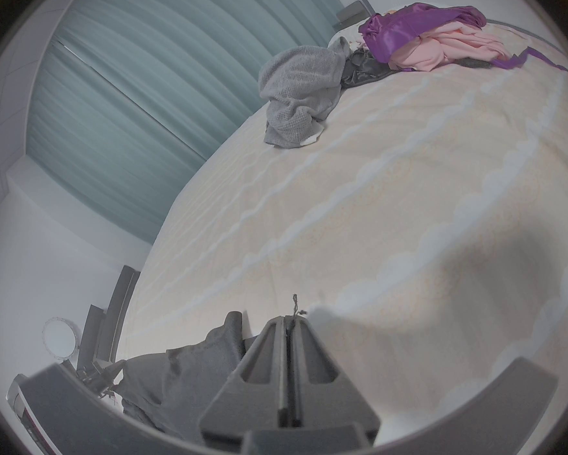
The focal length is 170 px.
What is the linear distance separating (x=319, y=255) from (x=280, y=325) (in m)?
0.060

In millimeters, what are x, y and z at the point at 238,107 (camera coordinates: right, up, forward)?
(-354, 945, 1136)

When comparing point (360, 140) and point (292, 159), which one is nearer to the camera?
point (360, 140)

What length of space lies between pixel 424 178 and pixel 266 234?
0.483ft

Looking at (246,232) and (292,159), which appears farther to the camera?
(292,159)

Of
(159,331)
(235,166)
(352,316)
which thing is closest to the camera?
(352,316)

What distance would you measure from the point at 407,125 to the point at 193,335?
0.325 m

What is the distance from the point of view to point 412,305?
67mm

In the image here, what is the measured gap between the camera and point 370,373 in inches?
2.43

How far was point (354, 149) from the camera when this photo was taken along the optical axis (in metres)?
0.154

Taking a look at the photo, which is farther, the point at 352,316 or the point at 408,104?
the point at 408,104

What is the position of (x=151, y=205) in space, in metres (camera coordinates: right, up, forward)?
(-1.539, 0.268, 1.627)

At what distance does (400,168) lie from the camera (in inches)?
4.32

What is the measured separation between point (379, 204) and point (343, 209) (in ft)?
0.090

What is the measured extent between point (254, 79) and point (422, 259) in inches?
58.39

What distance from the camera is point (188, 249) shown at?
319 millimetres

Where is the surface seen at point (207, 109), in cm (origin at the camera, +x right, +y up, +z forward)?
(-60.9, 93.7, 110.5)

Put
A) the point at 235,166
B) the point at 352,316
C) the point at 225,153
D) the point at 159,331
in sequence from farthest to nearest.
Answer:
the point at 225,153
the point at 235,166
the point at 159,331
the point at 352,316

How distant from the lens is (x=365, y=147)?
0.476 ft

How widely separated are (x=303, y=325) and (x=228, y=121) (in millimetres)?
1521

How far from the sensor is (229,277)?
0.579ft

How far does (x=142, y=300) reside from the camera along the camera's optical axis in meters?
0.445

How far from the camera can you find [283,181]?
0.682 feet
